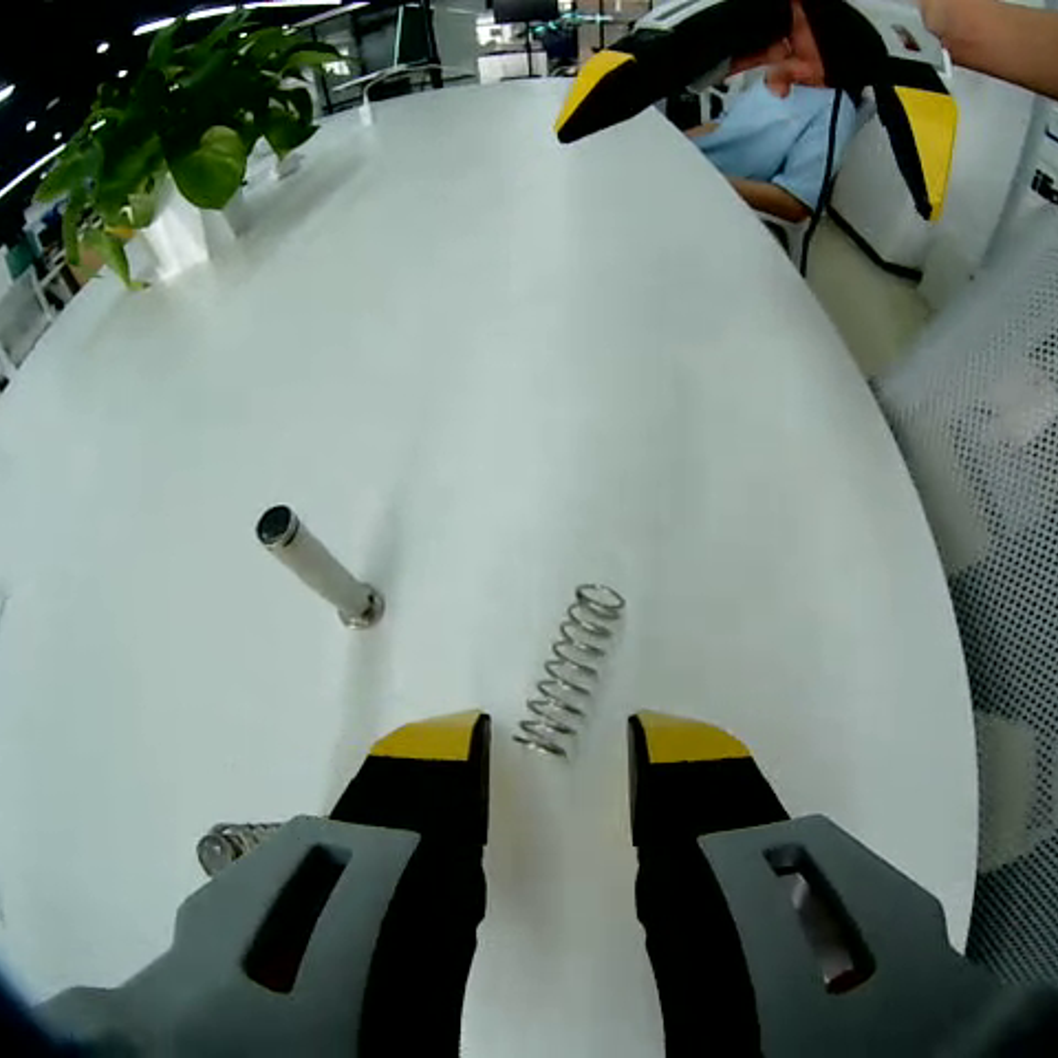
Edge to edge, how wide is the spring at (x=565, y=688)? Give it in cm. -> 1.6 cm
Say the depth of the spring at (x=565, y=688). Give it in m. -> 0.133 m
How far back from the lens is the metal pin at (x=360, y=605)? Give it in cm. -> 14.2 cm
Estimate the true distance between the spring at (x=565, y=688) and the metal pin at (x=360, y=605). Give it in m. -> 0.071 m
